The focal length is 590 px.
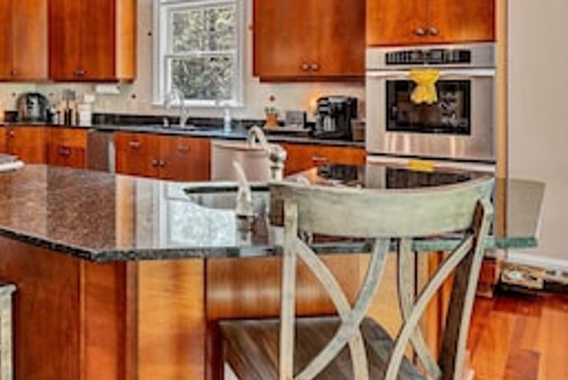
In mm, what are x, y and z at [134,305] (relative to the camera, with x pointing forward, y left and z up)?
(1680, 431, -321)

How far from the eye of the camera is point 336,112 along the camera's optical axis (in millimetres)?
4556

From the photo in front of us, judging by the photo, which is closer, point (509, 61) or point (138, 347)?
point (138, 347)

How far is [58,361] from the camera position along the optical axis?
1.84 m

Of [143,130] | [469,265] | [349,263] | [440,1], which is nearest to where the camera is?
[469,265]

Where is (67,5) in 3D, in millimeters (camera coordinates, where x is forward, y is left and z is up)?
(5495, 2174, 1859)

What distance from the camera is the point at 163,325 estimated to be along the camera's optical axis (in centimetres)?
173

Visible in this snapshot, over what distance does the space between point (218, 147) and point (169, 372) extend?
292cm

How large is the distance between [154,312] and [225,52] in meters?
3.84

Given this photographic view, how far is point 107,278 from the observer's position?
67.1 inches

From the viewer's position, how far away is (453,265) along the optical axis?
146cm

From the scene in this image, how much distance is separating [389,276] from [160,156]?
3.20m

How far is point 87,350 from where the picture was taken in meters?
1.78

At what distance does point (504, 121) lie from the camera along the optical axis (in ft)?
13.8

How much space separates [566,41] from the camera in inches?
160

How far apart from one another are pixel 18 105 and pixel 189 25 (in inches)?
87.6

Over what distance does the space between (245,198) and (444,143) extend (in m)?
2.40

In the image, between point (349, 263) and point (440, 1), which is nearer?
point (349, 263)

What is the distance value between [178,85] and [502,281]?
9.86 ft

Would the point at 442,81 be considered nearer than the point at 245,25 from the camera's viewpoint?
Yes

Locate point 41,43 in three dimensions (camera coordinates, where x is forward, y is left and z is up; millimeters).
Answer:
(5598, 2496, 1501)

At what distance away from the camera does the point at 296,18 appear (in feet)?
14.8

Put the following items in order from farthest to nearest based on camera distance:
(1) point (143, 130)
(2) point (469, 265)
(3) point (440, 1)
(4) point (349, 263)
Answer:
1. (1) point (143, 130)
2. (3) point (440, 1)
3. (4) point (349, 263)
4. (2) point (469, 265)
